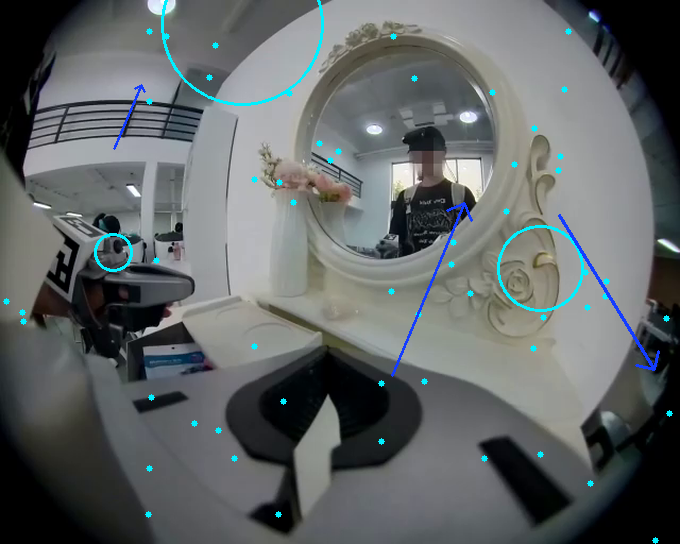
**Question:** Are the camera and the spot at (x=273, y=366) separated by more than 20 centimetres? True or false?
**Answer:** False

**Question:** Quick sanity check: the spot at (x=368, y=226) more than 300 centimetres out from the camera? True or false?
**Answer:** True

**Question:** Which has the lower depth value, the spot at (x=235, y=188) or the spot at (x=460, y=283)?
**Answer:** The spot at (x=460, y=283)

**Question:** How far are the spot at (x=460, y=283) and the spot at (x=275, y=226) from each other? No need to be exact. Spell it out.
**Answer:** Thirty-six centimetres

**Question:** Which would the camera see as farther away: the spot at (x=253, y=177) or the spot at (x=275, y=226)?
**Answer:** The spot at (x=253, y=177)

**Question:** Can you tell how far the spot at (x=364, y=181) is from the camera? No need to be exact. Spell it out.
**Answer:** Four hundred fifty-seven centimetres

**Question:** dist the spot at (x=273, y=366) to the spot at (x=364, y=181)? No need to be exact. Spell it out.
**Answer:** Five hundred forty-five centimetres

